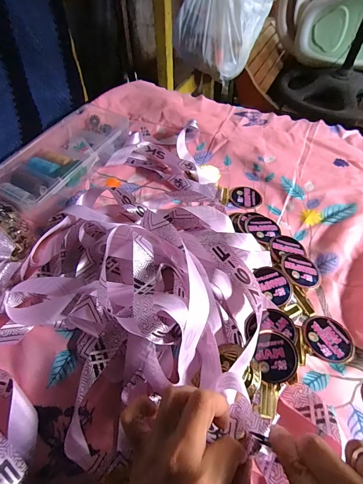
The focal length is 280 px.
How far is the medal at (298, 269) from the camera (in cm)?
35.8
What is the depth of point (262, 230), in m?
0.41
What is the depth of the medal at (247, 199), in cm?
45.6
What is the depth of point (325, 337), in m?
0.30
